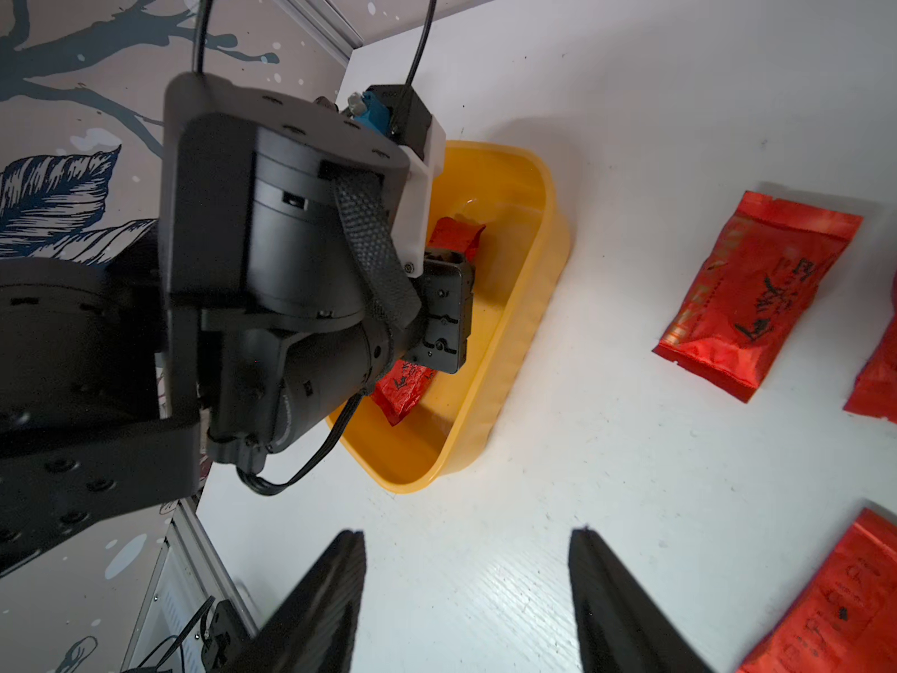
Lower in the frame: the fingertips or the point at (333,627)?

The point at (333,627)

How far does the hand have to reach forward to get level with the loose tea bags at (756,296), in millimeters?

132 millimeters

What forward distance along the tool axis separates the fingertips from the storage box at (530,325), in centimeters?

19.5 centimeters

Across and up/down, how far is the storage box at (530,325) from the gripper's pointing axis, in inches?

Right 1.9 inches, then down 1.4 inches

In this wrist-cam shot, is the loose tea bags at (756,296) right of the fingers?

Yes

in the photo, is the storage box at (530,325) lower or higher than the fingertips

Higher

